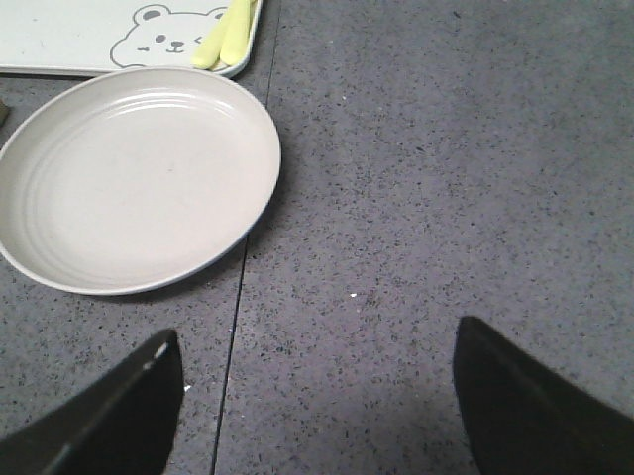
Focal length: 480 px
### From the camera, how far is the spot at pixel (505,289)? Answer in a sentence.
Looking through the camera, the spot at pixel (505,289) is about 11.6 in away.

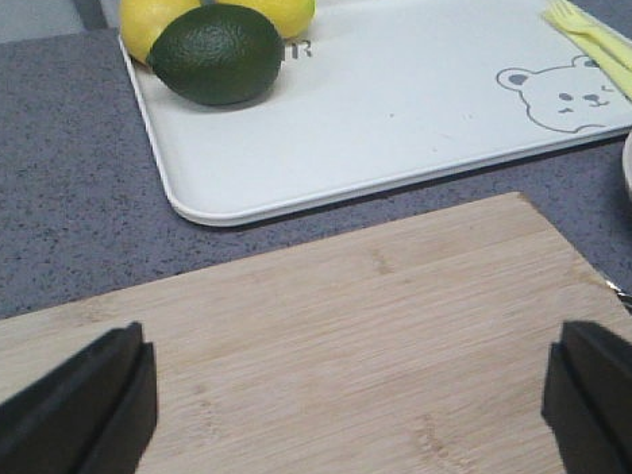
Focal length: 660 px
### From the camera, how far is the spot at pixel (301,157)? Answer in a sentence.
Looking through the camera, the spot at pixel (301,157) is about 16.1 in away.

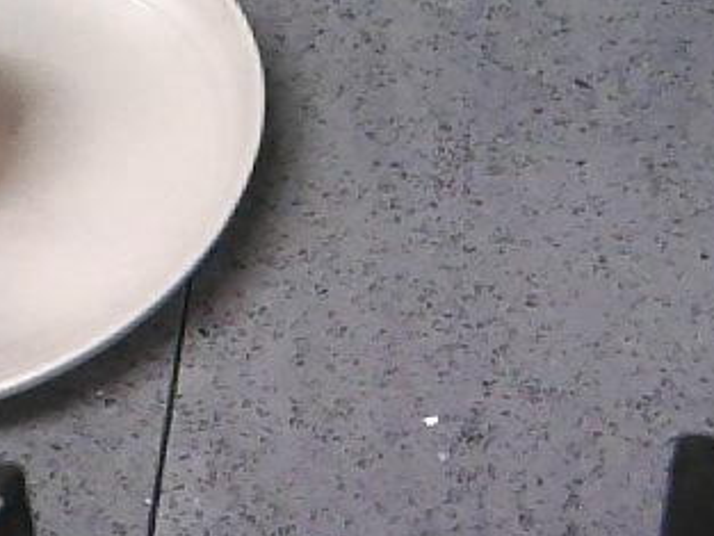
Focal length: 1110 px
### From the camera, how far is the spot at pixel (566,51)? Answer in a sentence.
Looking through the camera, the spot at pixel (566,51) is about 14.6 in away.

